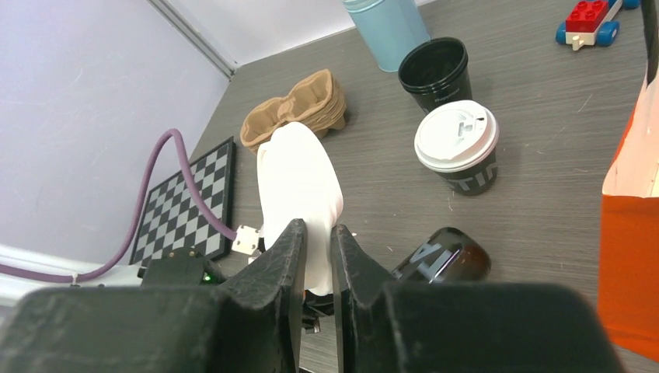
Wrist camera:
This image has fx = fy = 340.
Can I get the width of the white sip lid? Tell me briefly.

3.4 inches wide.

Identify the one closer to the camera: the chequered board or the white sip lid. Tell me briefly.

The white sip lid, I think.

